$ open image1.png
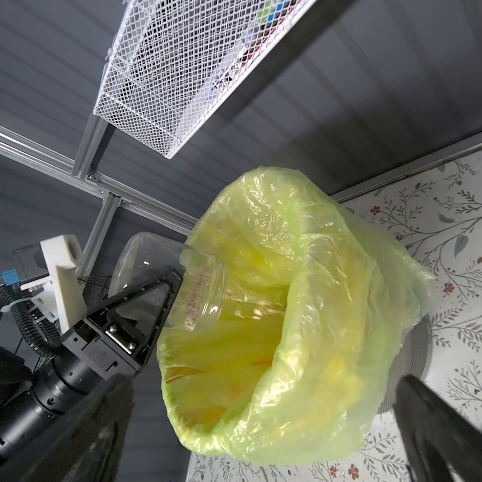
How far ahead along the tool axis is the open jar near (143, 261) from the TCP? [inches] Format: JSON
{"value_in": 5.9}
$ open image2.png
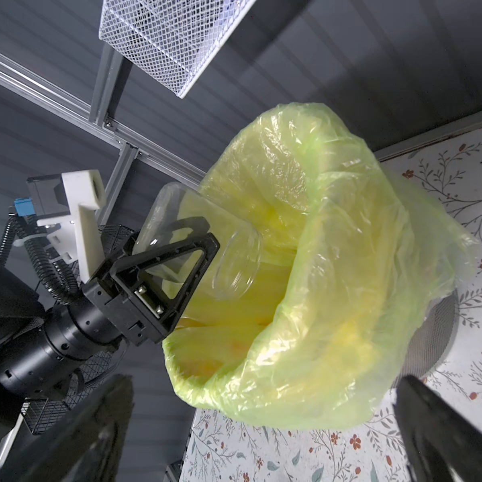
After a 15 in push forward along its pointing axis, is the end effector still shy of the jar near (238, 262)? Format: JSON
{"value": false}
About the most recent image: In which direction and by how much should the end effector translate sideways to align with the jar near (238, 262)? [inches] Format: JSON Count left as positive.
{"left_in": 1.1}
